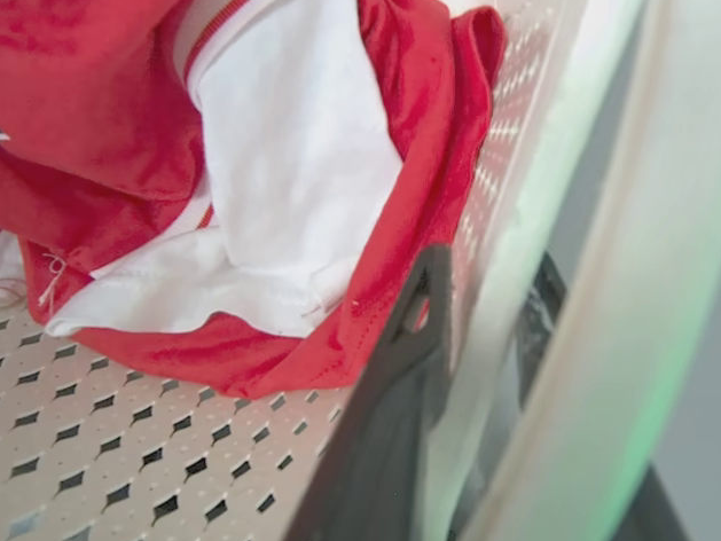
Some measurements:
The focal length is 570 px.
The distance between the lens and the spot at (135, 331) is 241 millimeters.
A string stretched from the spot at (135, 331) to the spot at (30, 75) would measure 99 millimeters.
From the lens, the spot at (63, 324) is about 229 millimeters away.
The spot at (30, 75) appears at a camera distance of 192 millimeters.
From the viewpoint of this photo, the spot at (7, 296) is 249 millimeters away.
